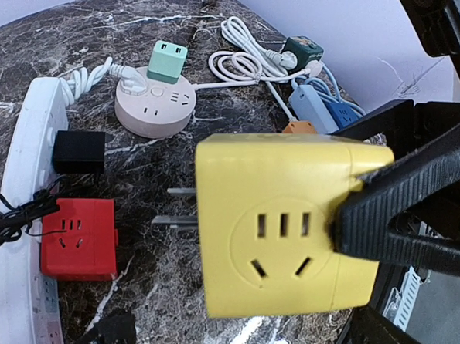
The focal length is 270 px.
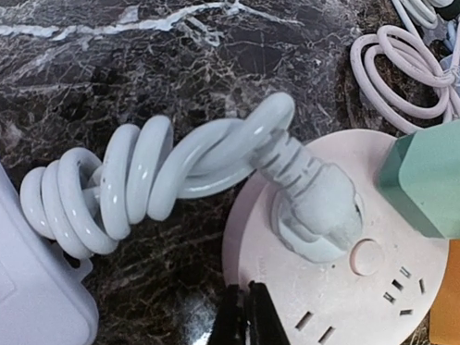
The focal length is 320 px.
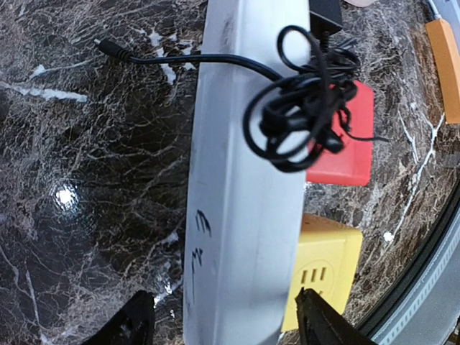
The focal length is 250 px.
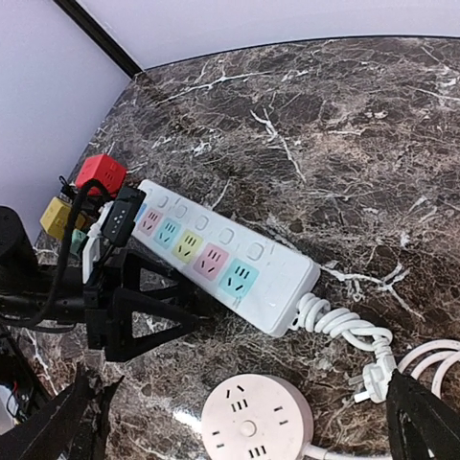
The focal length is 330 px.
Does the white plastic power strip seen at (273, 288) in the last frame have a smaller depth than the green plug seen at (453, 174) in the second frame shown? no
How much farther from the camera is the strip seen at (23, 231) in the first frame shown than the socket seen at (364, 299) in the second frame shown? 1.2 inches
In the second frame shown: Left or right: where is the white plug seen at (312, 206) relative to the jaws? right
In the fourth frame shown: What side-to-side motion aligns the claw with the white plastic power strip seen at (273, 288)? right by 0.6 inches
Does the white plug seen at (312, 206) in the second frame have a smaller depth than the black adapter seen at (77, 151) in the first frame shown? yes
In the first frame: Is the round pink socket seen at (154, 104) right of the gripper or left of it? left
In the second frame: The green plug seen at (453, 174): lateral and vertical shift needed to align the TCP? right by 2.3 inches and up by 1.7 inches
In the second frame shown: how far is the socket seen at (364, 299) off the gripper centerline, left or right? right by 1.7 inches
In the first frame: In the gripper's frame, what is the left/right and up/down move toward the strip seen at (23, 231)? left by 5.7 inches and up by 0.2 inches
